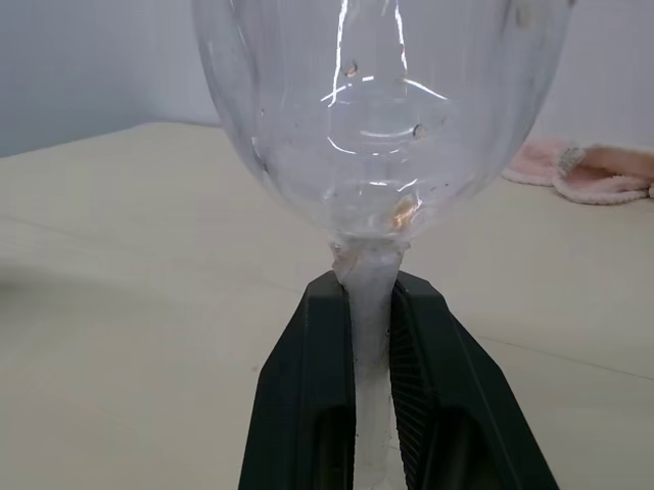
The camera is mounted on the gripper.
Is it the case that pixel (505, 419) is closer to the camera than pixel (367, 267)? Yes or no?
Answer: yes
How far back from the lens is pixel (411, 433) in cm?
Answer: 6.7 cm
How far is pixel (410, 469) from me, looking through this camera in cm?
Answer: 6.8 cm
In this image, is pixel (352, 296) over 10 cm away from the camera? Yes or no?
Answer: no
